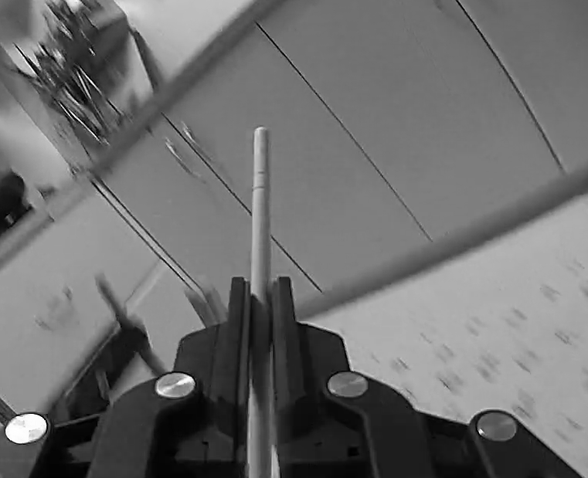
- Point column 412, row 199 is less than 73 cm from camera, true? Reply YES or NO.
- NO
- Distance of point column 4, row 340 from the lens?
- It's 99.8 cm away.
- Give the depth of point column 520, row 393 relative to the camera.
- Its depth is about 26.6 cm.
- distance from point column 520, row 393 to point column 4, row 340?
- That's roughly 113.1 cm.
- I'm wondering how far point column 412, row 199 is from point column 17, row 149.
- About 162.3 cm.
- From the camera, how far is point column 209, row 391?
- Close to 8.6 cm.
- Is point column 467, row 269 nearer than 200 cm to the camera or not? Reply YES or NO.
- YES
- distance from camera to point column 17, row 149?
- Looks like 176.1 cm.
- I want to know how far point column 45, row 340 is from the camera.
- Around 108.7 cm.
